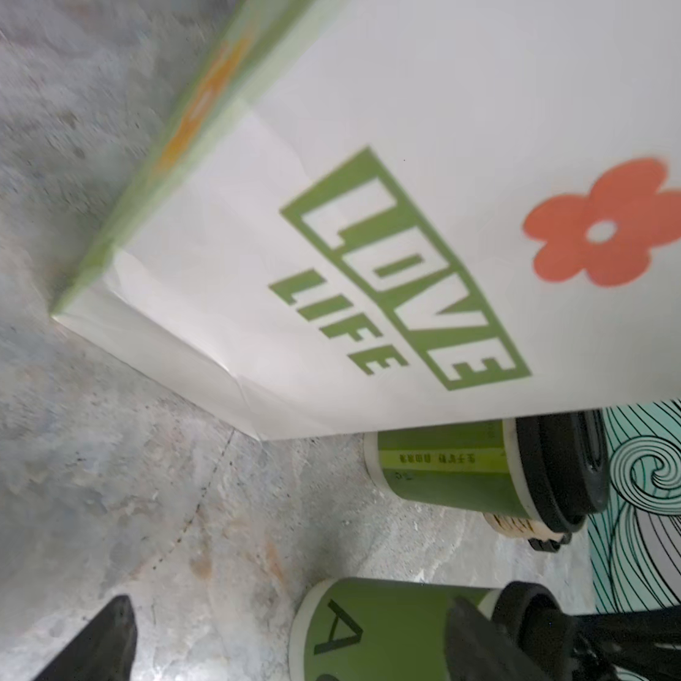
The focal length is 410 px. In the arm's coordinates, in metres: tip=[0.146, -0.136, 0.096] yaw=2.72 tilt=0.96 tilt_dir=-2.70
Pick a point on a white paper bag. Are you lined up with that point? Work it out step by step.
White paper bag: pixel (474, 127)
Where the gripper would land, going straight down: (118, 557)
Offset right in the picture ≈ -0.011 m (measured in the arm's xy plane; from this camera angle, the point appears right of the landing spot)
Offset up in the picture ≈ 0.078 m
Picture right, in the arm's axes = (cos(yaw), sin(yaw)) = (cos(2.72), sin(2.72)) = (-0.912, 0.409)
Picture up, in the arm's axes = (-sin(yaw), cos(yaw)) = (-0.409, -0.912)
Move = offset right · picture right + offset up · picture up = -0.011 · (-0.912, 0.409) + 0.078 · (-0.409, -0.912) = (-0.022, -0.076) m
Goal = tip + move = (0.146, -0.136) + (-0.022, -0.076) = (0.124, -0.212) m
Distance to move = √((-0.022)² + (-0.076)²) = 0.079 m
Lined up (within 0.02 m)? 0.079 ≥ 0.02, so no
